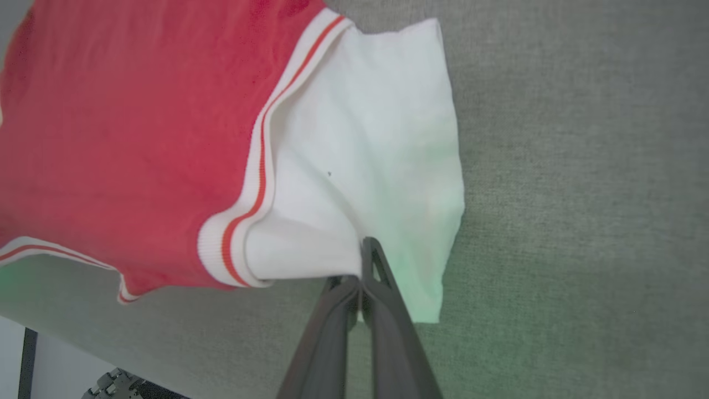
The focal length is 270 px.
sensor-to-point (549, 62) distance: 5 inches
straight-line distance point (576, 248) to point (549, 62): 3 inches
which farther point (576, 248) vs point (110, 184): Point (110, 184)
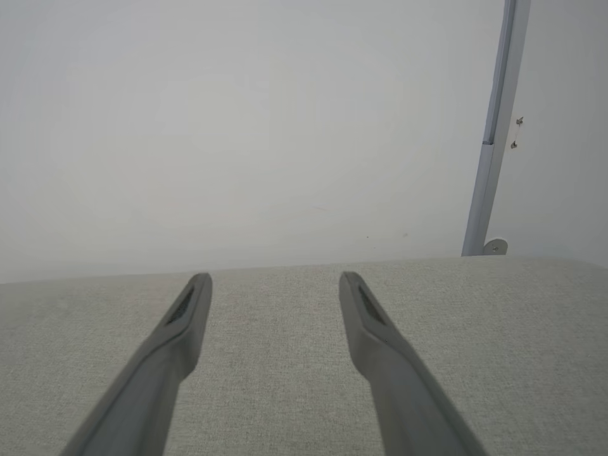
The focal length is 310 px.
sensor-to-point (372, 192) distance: 19 inches
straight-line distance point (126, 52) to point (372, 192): 16 inches
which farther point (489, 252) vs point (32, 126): Point (489, 252)
